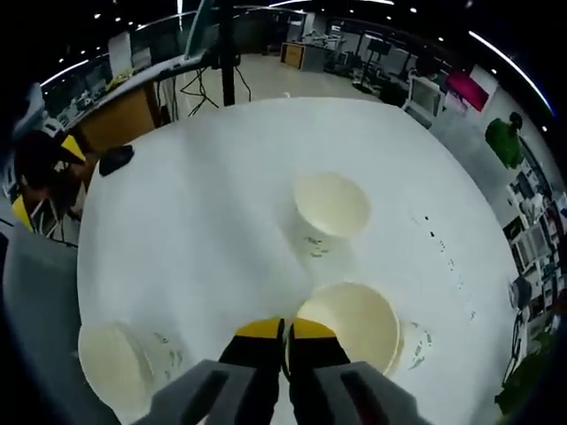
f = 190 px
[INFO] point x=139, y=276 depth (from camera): 17.4 cm
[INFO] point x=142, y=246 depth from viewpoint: 19.4 cm
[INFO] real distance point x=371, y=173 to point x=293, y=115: 23.8 cm
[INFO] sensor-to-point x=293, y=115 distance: 39.8 cm
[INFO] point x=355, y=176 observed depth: 30.6 cm
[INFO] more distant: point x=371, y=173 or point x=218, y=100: point x=218, y=100
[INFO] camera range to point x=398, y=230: 25.9 cm
